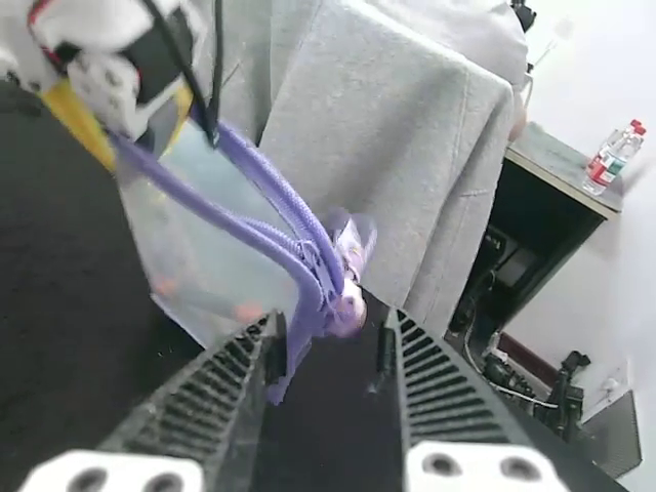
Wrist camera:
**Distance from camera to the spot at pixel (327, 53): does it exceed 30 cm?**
Yes

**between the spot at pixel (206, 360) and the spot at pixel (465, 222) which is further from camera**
The spot at pixel (465, 222)

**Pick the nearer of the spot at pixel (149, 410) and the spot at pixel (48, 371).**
The spot at pixel (149, 410)

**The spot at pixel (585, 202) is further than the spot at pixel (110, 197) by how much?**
About 87.8 cm

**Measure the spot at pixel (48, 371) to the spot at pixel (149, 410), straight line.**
About 25.5 cm

